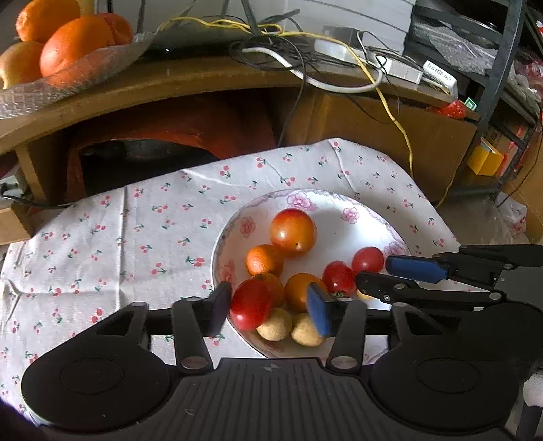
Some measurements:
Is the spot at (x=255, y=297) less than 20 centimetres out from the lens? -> yes
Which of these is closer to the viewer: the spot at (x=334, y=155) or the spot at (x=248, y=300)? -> the spot at (x=248, y=300)
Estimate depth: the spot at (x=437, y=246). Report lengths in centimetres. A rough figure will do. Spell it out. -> twenty-six centimetres
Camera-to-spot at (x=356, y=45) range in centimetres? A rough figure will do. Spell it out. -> thirty-five centimetres
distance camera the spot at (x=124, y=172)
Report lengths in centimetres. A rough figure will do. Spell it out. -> thirty-one centimetres
